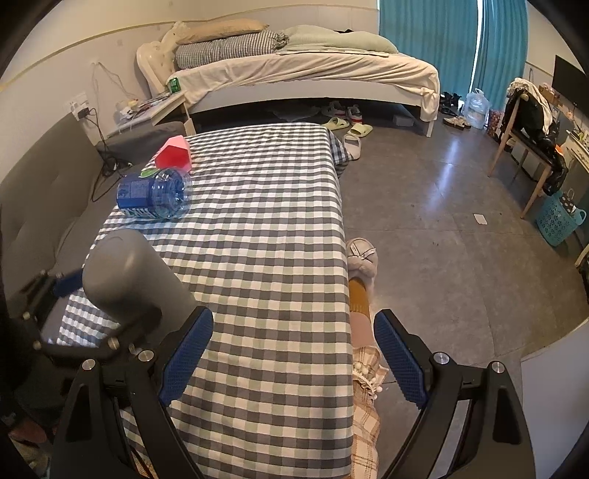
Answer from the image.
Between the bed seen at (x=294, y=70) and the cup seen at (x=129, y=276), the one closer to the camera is the cup.
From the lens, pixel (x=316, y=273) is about 9 inches away.
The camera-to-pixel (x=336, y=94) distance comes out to 49 inches.
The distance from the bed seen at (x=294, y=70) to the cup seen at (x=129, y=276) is 62 inches.
